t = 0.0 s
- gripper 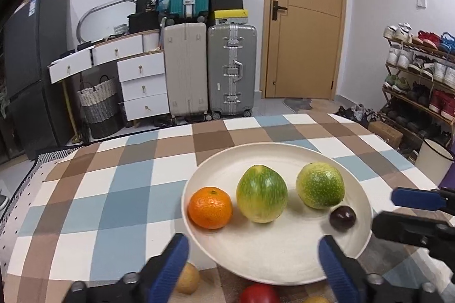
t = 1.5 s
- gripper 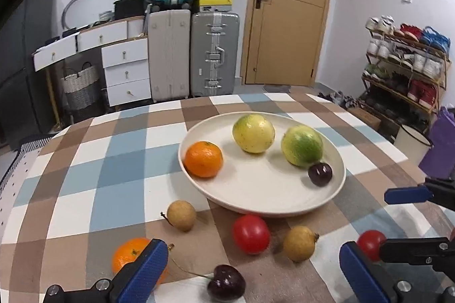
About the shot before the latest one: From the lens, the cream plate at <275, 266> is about 190mm away.
